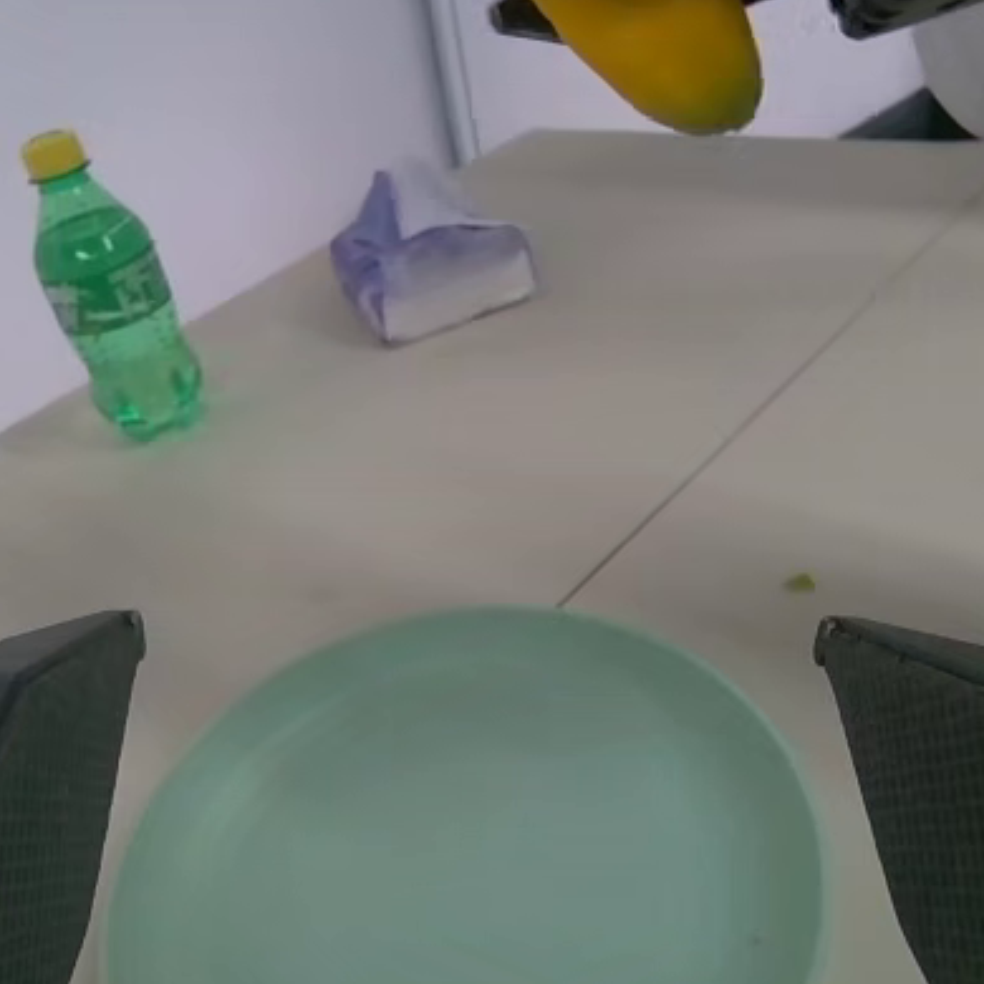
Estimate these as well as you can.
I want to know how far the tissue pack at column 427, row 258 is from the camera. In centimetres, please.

56.0 centimetres

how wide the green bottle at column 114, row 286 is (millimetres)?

60 millimetres

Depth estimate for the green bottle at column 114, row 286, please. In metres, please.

0.510 metres

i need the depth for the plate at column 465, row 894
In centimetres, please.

28.1 centimetres

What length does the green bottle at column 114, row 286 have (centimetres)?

16.2 centimetres

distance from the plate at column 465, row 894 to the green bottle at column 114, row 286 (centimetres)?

36.8 centimetres

